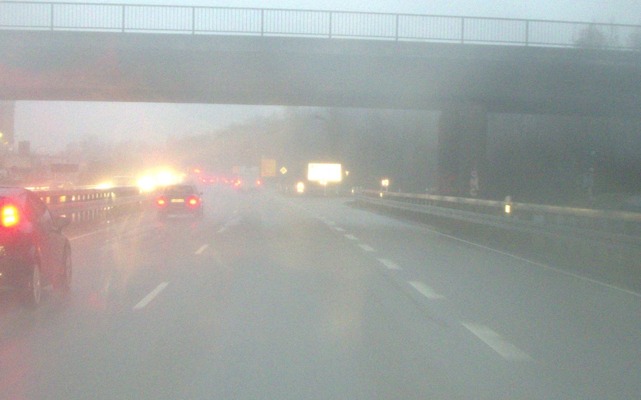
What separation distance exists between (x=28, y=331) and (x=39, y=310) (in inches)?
9.7

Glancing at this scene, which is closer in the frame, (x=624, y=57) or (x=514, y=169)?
(x=514, y=169)

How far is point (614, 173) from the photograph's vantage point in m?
74.1

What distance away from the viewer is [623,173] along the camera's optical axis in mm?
73985

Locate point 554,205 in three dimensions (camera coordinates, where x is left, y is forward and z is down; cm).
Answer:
(-613, 3498, 14)

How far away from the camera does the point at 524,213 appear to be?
116ft

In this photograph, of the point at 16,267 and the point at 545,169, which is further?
the point at 545,169

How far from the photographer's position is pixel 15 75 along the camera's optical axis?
48046 millimetres

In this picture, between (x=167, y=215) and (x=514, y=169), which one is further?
(x=167, y=215)

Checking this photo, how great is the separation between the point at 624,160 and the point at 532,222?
40.6m

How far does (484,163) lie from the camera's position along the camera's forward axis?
51.0 meters

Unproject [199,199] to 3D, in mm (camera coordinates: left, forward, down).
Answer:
(4597, 50651, -16)

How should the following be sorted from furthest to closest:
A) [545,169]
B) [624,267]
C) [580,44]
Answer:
[580,44] → [545,169] → [624,267]

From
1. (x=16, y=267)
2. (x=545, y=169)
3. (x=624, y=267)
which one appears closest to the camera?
(x=16, y=267)

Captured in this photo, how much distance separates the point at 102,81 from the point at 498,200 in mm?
18853

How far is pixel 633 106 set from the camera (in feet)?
192

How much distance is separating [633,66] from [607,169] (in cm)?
2505

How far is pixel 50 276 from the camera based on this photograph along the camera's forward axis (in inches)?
542

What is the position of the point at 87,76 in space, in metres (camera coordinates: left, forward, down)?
(8.51, 48.45, -4.48)

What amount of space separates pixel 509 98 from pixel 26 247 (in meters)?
39.0

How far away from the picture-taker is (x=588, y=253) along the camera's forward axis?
2743 centimetres

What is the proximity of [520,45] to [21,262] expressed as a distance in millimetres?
36846

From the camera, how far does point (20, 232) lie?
1380cm
